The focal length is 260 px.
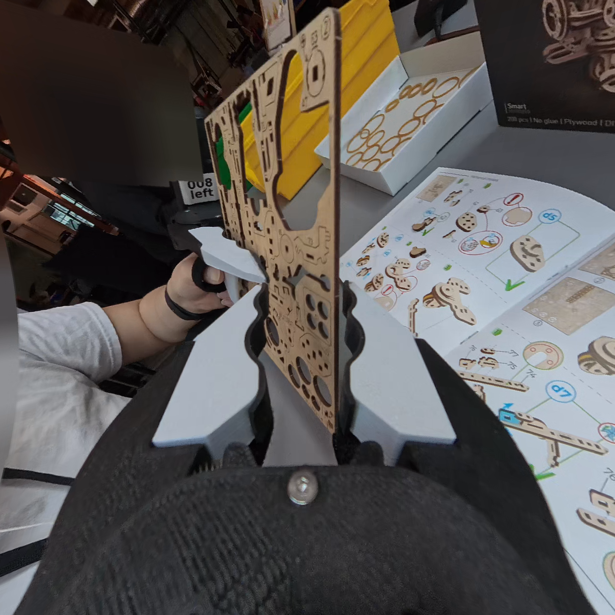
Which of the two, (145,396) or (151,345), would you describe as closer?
(145,396)

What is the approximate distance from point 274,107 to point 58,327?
0.427 meters

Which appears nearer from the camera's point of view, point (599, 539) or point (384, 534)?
point (384, 534)

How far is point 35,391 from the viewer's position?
0.982 ft

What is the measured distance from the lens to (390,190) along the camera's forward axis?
270 mm

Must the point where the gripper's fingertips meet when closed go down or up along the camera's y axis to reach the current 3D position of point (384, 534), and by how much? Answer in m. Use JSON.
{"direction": "down", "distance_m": 0.052}

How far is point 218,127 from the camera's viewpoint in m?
0.177

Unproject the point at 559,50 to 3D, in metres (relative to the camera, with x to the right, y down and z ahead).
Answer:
(0.151, -0.154, 0.155)

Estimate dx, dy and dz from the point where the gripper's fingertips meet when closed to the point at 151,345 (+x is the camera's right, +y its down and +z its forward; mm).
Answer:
(-275, 81, 307)

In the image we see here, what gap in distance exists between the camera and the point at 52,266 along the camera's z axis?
0.999 metres

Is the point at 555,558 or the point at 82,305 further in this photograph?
the point at 82,305

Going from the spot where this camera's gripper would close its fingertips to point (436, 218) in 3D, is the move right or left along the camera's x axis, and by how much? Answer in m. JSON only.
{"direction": "right", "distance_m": 0.109}

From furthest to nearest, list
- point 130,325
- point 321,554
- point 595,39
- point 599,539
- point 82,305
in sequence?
point 130,325 > point 82,305 > point 595,39 > point 599,539 > point 321,554

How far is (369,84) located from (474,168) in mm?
278

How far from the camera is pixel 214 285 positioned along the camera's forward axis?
23.2cm

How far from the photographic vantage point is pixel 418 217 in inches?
9.14

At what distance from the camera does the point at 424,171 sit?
26.4cm

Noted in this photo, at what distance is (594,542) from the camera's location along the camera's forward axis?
9.9 centimetres

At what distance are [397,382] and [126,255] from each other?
4.817 ft

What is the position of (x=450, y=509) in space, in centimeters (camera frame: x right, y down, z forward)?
(2.6, 3.7, 4.7)

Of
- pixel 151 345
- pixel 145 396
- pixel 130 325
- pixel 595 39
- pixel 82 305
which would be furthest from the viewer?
pixel 151 345

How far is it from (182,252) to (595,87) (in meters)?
1.183

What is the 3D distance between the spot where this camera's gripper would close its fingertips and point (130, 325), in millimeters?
404

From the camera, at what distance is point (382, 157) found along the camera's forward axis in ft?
1.058

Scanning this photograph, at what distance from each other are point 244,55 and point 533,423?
6571mm

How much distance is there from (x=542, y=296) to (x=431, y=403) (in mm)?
129

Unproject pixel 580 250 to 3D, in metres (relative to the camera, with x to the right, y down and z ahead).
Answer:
(0.154, -0.032, 0.146)
